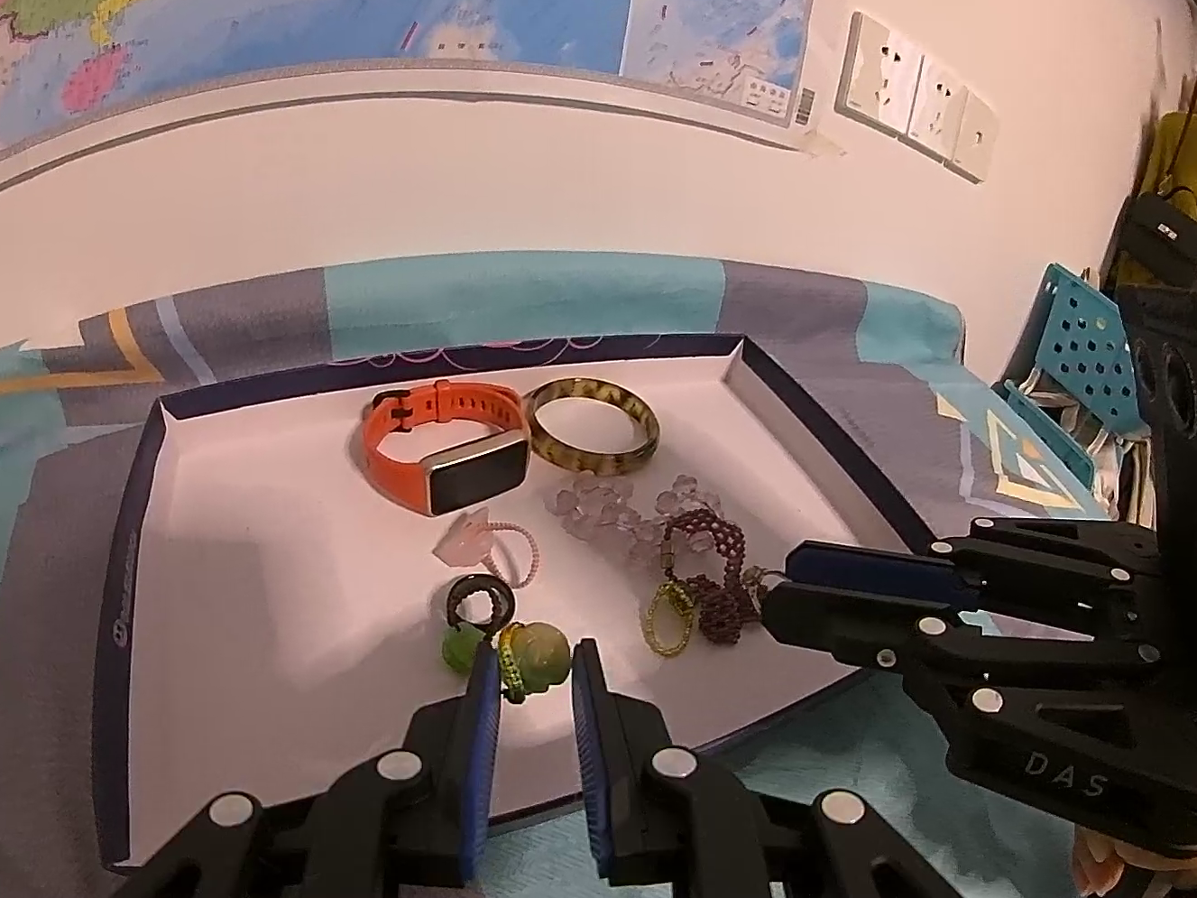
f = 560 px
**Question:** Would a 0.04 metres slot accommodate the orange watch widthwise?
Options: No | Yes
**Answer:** No

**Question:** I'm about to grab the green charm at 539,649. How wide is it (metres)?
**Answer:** 0.012 metres

